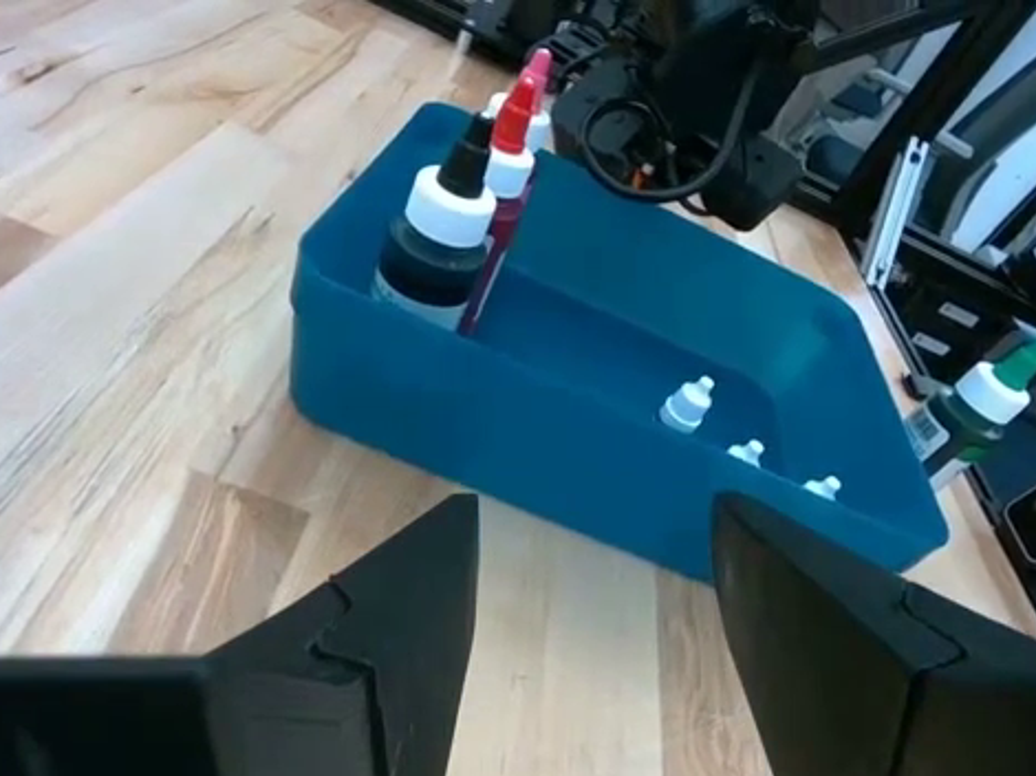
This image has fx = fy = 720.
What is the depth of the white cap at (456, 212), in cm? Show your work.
Physical size ≈ 2.7 cm
Opposite edges: (411, 192), (488, 227)
Apparent size = sqrt((488 - 411)^2 + (227 - 192)^2) = 85 px
Distance from the camera = focal length * physical size / apparent size = 720 * 2.7 / 85 = 22.9 cm
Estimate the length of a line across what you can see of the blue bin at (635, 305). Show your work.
Physical size ≈ 25.4 cm
Opposite edges: (310, 229), (944, 533)
Apparent size = sqrt((944 - 310)^2 + (533 - 229)^2) = 703 px
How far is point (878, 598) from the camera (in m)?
0.070
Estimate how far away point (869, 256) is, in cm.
67.0
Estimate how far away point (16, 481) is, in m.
0.206
